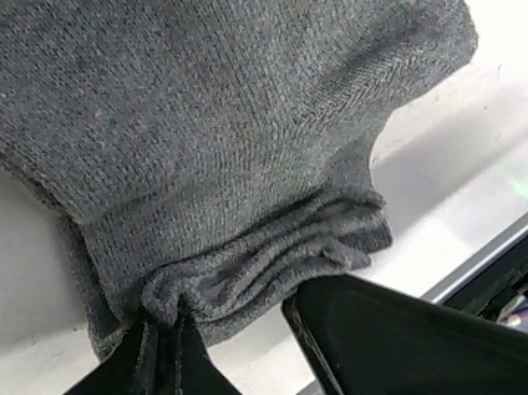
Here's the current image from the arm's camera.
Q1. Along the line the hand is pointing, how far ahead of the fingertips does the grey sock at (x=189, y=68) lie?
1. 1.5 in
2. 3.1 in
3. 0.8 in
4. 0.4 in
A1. 4

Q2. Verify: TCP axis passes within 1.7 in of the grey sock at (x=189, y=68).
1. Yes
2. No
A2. 2

